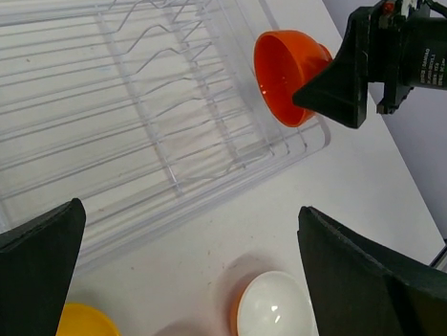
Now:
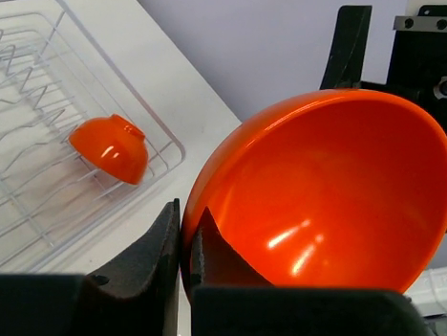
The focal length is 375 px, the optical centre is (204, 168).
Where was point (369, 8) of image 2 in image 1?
out of view
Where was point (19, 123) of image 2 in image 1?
[175, 71]
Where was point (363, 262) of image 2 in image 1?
out of view
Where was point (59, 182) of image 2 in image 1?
[198, 138]
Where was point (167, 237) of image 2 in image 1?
on the gripper
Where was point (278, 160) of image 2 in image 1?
out of view
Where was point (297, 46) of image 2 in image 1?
out of view
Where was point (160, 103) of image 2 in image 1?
hidden
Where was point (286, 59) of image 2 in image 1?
out of view
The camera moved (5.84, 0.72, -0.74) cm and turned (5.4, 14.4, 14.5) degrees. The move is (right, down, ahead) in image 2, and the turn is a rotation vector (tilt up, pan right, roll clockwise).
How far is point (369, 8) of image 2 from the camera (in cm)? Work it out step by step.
Same point in image 1: out of view, so can't triangulate
Estimated depth ≈ 24.5 cm
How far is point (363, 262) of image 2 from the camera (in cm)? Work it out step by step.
Same point in image 1: out of view, so can't triangulate
Estimated depth ≈ 17.7 cm
